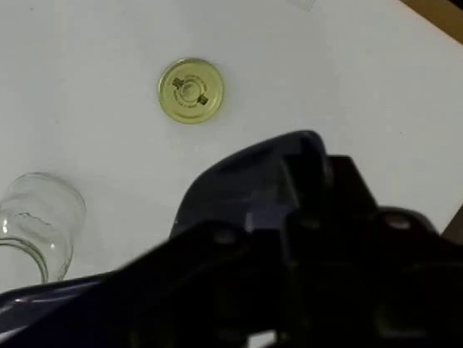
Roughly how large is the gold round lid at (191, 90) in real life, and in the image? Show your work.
Physical size ≈ 6.6 cm
Opposite edges: (191, 58), (191, 123)
Size in pixels = 123 − 58 = 65 px
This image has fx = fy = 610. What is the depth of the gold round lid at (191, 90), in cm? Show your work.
Depth = focal length × physical size ÷ size in pixels = 610 × 6.6 ÷ 65 = 61.9 cm
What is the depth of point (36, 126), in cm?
61.6
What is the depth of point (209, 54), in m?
0.623
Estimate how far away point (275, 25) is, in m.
0.626
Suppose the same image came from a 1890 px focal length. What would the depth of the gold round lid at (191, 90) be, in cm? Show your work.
Depth = focal length × physical size ÷ size in pixels = 1890 × 6.6 ÷ 65 = 191.9 cm
